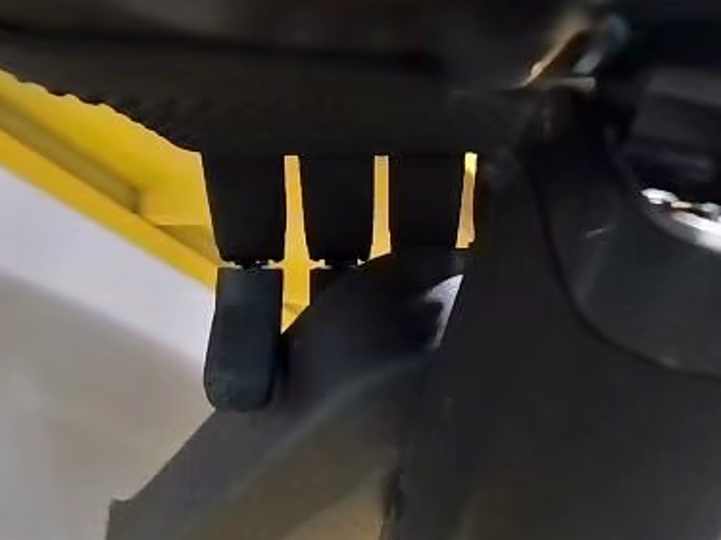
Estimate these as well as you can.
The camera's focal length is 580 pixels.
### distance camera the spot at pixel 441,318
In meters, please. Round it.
0.09

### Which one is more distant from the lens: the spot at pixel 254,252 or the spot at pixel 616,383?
spot at pixel 254,252

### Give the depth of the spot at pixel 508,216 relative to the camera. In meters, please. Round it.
0.07

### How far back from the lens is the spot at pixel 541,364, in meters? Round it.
0.06

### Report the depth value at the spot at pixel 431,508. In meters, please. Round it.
0.08

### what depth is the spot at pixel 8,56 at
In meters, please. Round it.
0.06

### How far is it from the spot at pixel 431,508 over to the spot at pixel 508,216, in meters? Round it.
0.04

